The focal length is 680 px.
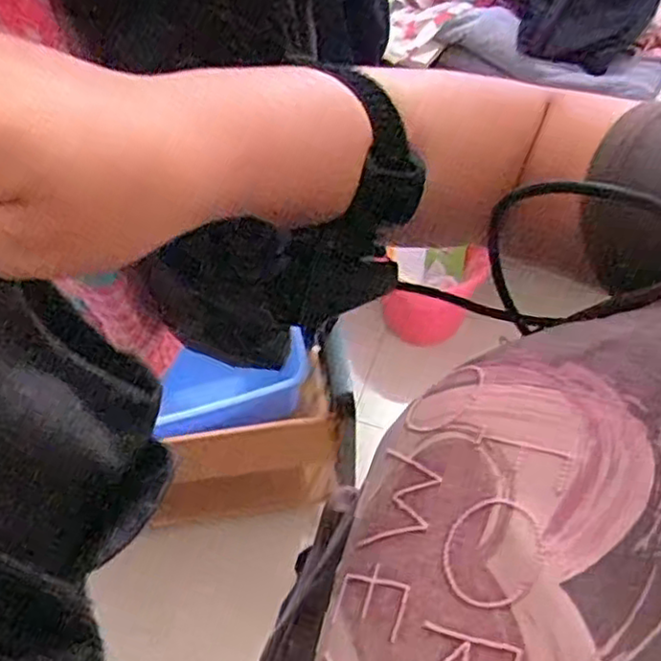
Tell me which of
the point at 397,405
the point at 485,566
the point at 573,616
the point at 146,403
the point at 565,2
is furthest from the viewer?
the point at 397,405

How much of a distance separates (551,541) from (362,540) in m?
0.071

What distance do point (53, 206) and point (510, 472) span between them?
0.169 m

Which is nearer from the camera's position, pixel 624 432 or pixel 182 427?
pixel 624 432

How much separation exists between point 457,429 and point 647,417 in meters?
0.064

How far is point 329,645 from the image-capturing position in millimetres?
246

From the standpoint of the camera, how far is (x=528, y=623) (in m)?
0.210

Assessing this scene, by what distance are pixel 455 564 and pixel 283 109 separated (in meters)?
0.179

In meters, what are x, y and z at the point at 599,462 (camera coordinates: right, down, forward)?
(0.087, 0.043, 0.227)

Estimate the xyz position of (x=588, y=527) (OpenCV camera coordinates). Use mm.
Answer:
(80, 61, 218)

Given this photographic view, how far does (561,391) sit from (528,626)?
0.266ft

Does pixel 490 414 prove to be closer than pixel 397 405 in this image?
Yes

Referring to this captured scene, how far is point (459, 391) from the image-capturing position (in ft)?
0.883

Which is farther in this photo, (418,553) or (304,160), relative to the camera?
(304,160)

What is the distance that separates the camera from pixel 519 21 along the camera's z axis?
1.158 m

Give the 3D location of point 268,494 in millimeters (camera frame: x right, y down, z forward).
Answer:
(-115, 304, 1274)

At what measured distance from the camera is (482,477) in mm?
242

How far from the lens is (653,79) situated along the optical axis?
1.156 meters

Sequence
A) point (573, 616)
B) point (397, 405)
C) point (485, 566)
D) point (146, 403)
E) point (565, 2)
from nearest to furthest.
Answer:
point (573, 616)
point (485, 566)
point (146, 403)
point (565, 2)
point (397, 405)

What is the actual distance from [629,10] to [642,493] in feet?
3.773

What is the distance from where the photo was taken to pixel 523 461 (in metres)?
0.238

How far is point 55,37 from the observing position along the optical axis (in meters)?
0.434

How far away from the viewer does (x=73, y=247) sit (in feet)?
0.638
